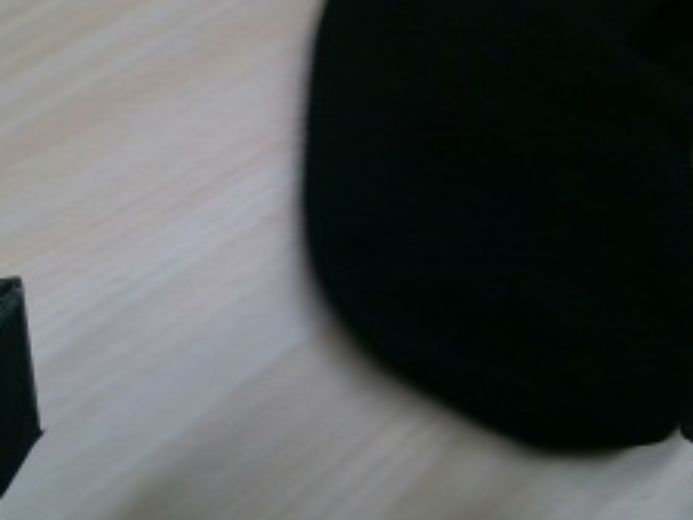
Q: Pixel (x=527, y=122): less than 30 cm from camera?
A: Yes.
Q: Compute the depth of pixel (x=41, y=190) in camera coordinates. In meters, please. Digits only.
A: 0.146
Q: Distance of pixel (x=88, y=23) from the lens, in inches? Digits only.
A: 6.9
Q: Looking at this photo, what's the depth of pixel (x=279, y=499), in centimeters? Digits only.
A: 11.9
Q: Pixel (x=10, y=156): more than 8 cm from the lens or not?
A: Yes.
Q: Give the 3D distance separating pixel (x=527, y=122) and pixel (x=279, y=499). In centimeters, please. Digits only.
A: 9.9
